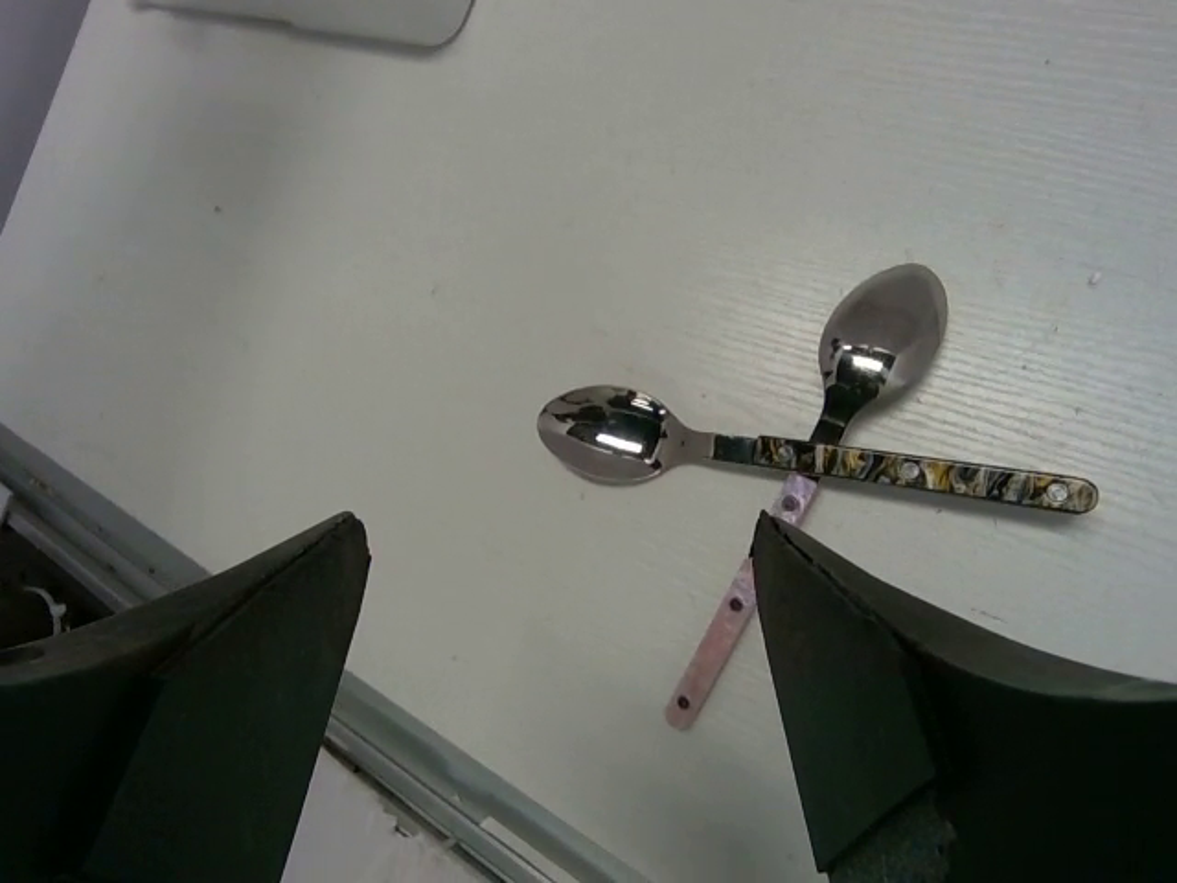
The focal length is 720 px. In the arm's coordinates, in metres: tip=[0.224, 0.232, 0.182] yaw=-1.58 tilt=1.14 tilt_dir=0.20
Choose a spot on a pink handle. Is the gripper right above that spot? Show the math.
Pink handle: at (738, 606)
Where the gripper would land: (745, 569)
Offset right in the image ≈ -0.002 m
Offset up in the image ≈ -0.015 m
Image right, in the arm's axes = (cos(yaw), sin(yaw)) = (cos(-1.58), sin(-1.58)) = (-0.009, -1.000)
Image up, in the arm's axes = (-sin(yaw), cos(yaw)) = (1.000, -0.009)
Move = offset right × image right + offset up × image up = -0.002 × (-0.009, -1.000) + (-0.015) × (1.000, -0.009) = (-0.015, 0.002) m
Target = tip + move = (0.224, 0.232) + (-0.015, 0.002) = (0.209, 0.234) m
Length of the move = √((-0.015)² + 0.002²) = 0.015 m
Lined up (within 0.02 m)? 0.015 < 0.02, so yes
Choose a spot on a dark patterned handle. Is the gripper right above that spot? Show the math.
Dark patterned handle: at (819, 460)
Where the gripper would land: (745, 569)
Offset right in the image ≈ 0.035 m
Offset up in the image ≈ 0.039 m
Image right, in the arm's axes = (cos(yaw), sin(yaw)) = (cos(-1.58), sin(-1.58)) = (-0.009, -1.000)
Image up, in the arm's axes = (-sin(yaw), cos(yaw)) = (1.000, -0.009)
Move = offset right × image right + offset up × image up = 0.035 × (-0.009, -1.000) + 0.039 × (1.000, -0.009) = (0.039, -0.035) m
Target = tip + move = (0.224, 0.232) + (0.039, -0.035) = (0.263, 0.197) m
Length of the move = √(0.039² + (-0.035)²) = 0.052 m
Lined up (within 0.02 m)? 0.052 ≥ 0.02, so no
